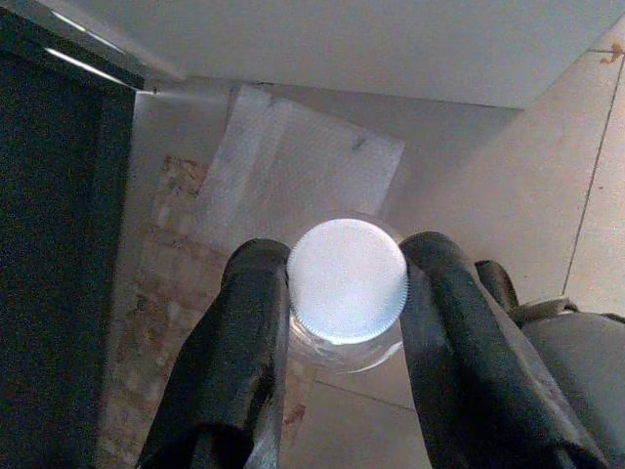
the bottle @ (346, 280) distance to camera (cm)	9.1
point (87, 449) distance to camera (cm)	78.6
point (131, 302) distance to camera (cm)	80.3
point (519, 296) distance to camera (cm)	58.2
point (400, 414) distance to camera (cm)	64.2
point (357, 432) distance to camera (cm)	66.9
